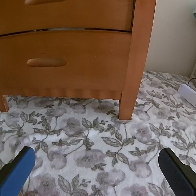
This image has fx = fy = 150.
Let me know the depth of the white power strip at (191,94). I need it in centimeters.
53.5
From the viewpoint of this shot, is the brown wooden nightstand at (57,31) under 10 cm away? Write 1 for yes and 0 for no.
0
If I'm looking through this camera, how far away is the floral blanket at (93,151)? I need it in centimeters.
37.1
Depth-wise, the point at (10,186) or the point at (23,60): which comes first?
point at (10,186)
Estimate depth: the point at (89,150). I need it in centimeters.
37.4
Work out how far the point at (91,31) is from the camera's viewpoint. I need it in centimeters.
30.4
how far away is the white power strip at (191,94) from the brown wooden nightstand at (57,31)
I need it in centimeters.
54.9
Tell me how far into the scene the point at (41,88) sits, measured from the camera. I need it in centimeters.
40.0
